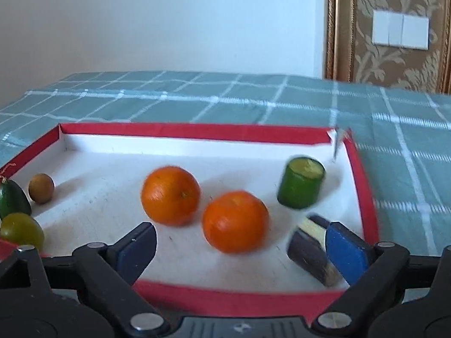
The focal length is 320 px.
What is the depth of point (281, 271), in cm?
19.1
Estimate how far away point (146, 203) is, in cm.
21.7
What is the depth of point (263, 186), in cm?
27.4
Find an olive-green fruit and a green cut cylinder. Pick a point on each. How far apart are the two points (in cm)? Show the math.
Olive-green fruit: at (22, 230), depth: about 18.0 cm
Green cut cylinder: at (301, 183), depth: about 23.6 cm
Gap across the image: about 20.0 cm
Depth gap = 23.6 - 18.0 = 5.6 cm
Straight-line distance = sqrt(gap across the image^2 + depth gap^2) = sqrt(20.0^2 + 5.6^2) = 20.8 cm
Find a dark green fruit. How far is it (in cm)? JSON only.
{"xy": [12, 198], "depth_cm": 21.5}
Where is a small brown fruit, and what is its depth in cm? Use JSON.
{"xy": [41, 188], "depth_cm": 24.3}
